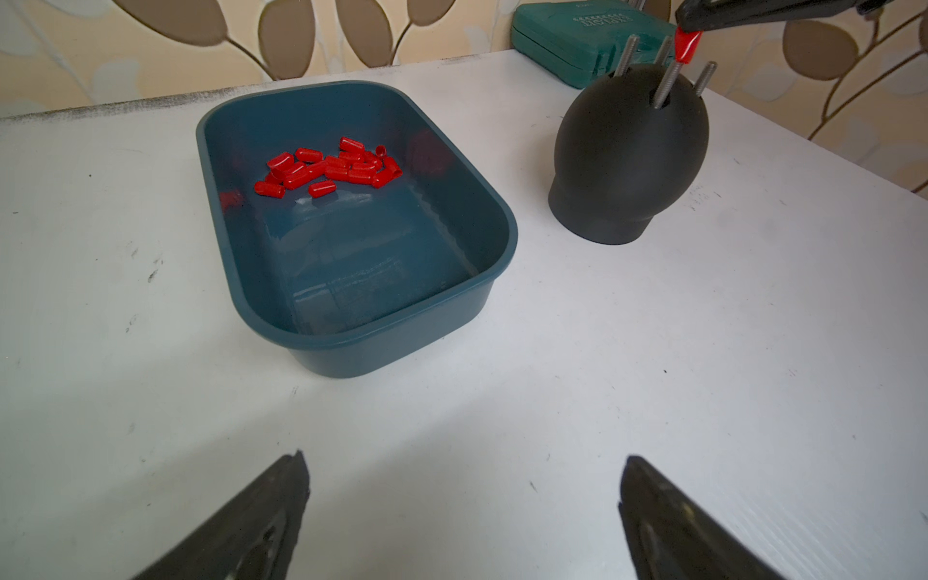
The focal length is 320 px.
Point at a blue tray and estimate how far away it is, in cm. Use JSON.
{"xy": [359, 270], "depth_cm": 25.4}
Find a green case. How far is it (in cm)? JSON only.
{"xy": [572, 37], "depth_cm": 47.6}
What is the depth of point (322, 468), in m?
0.176
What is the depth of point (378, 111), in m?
0.314
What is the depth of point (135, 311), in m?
0.219
